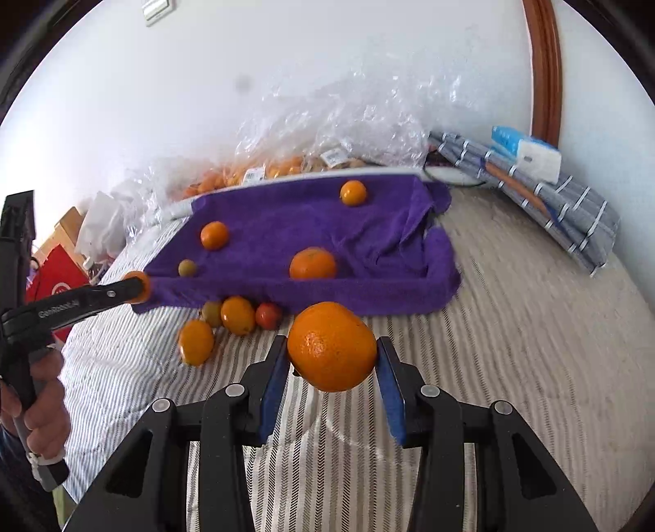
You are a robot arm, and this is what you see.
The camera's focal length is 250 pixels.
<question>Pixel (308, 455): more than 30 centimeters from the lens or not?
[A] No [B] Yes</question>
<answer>A</answer>
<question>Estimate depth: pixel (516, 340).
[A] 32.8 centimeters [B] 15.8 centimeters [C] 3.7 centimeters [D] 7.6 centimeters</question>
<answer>B</answer>
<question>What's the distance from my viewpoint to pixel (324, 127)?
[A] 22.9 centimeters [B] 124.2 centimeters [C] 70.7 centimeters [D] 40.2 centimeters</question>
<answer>D</answer>
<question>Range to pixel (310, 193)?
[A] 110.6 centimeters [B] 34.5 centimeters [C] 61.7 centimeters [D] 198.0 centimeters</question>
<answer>B</answer>
